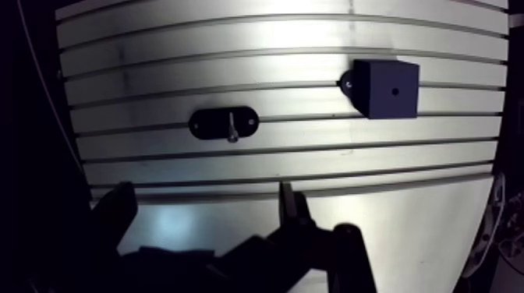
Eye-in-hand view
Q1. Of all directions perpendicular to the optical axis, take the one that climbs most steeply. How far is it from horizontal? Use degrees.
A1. around 19°

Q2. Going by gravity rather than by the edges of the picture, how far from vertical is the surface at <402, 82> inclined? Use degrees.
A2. around 88°

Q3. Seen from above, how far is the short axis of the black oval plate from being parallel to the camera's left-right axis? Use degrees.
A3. around 90°

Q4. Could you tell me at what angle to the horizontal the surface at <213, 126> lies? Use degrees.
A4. around 16°

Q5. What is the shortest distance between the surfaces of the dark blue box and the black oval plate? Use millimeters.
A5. around 138 millimeters

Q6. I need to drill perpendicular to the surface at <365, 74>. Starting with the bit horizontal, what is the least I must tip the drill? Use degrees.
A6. around 5°

